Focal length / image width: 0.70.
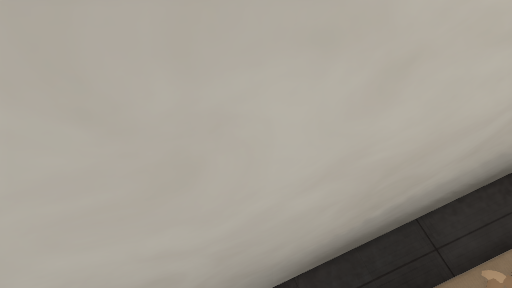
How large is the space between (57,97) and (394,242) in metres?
2.37

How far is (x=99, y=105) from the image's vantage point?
1.342ft

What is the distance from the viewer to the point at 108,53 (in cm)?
35.7

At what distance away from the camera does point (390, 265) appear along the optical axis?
7.536 feet

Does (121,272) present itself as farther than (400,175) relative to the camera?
No

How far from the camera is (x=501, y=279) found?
5.017 ft

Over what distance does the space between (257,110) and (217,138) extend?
0.257ft

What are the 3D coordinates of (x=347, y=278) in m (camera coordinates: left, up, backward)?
(-0.581, -0.854, -2.298)

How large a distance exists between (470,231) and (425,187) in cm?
99.9

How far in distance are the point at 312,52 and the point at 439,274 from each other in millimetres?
2245

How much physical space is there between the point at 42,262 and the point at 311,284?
1.92 metres

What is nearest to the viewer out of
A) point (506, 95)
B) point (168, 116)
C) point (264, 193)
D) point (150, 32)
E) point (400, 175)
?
point (150, 32)

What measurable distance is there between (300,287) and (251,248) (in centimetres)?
123.8

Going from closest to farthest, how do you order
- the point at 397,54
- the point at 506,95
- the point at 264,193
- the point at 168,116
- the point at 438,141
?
1. the point at 168,116
2. the point at 397,54
3. the point at 264,193
4. the point at 506,95
5. the point at 438,141

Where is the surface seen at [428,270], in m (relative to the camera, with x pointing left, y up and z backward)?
(-1.075, -0.788, -2.254)

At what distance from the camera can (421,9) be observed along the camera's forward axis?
0.51 meters

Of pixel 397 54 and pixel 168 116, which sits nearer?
pixel 168 116

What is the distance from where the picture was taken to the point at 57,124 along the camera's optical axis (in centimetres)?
40.7

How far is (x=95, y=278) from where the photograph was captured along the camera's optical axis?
867 mm

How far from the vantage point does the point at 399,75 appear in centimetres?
64.2

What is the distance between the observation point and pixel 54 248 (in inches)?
25.70

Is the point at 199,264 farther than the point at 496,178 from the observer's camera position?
No

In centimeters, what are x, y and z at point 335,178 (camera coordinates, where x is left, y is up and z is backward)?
(-21.6, -9.4, -98.3)
